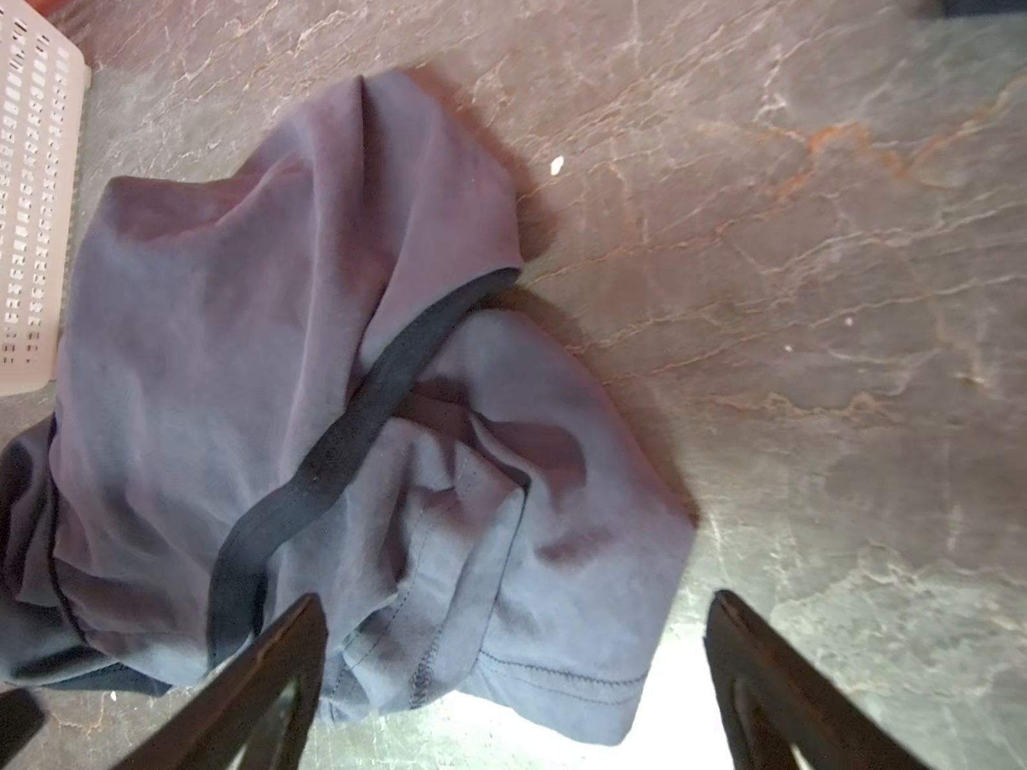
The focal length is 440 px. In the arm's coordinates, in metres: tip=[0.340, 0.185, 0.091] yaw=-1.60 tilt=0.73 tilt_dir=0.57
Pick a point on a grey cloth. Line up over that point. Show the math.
Grey cloth: pixel (494, 557)
Where the gripper would land: (595, 552)
Offset right in the image ≈ -0.035 m
Offset up in the image ≈ -0.004 m
Image right, in the arm's axes = (cos(yaw), sin(yaw)) = (cos(-1.60), sin(-1.60)) = (-0.029, -1.000)
Image up, in the arm's axes = (-sin(yaw), cos(yaw)) = (1.000, -0.029)
Move = offset right × image right + offset up × image up = -0.035 × (-0.029, -1.000) + (-0.004) × (1.000, -0.029) = (-0.003, 0.035) m
Target = tip + move = (0.340, 0.185) + (-0.003, 0.035) = (0.337, 0.220) m
Distance to move = √((-0.003)² + 0.035²) = 0.035 m
Already lined up (within 0.02 m)? 0.035 ≥ 0.02, so no
